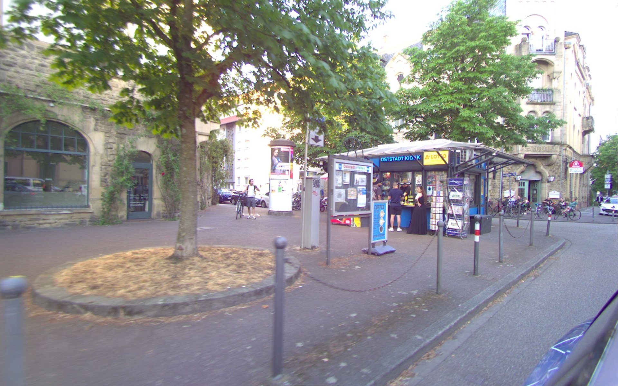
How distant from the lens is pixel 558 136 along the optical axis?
24.1 meters

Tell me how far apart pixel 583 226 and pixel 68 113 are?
21.6 m

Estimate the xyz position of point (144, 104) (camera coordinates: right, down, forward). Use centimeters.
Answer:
(-336, -171, 668)

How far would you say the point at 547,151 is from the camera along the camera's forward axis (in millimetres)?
24154

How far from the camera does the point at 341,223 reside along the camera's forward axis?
12832 millimetres

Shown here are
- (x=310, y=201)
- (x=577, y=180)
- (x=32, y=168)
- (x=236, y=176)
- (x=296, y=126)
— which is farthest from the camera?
(x=236, y=176)

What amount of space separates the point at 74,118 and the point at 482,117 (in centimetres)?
1591

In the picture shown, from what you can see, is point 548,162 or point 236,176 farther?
point 236,176

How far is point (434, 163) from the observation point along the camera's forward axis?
1059cm

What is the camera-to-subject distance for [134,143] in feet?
40.1

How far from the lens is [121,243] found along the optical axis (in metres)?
7.89

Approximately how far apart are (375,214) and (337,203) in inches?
50.9

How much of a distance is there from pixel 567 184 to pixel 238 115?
91.7ft

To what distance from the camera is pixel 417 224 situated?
10416 millimetres

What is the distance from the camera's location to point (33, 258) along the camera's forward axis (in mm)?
6249

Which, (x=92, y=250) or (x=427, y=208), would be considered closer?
(x=92, y=250)

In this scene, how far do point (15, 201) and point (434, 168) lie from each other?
1508cm

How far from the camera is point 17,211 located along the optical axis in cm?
987

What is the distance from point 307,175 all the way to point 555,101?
2554 centimetres

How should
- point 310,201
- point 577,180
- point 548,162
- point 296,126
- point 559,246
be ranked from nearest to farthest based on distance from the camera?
point 296,126 < point 310,201 < point 559,246 < point 548,162 < point 577,180

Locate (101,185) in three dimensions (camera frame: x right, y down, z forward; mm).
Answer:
(-7328, -119, 11537)

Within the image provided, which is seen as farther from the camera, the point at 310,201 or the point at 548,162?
the point at 548,162

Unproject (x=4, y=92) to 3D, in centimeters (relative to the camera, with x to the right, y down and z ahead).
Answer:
(-903, -281, 961)
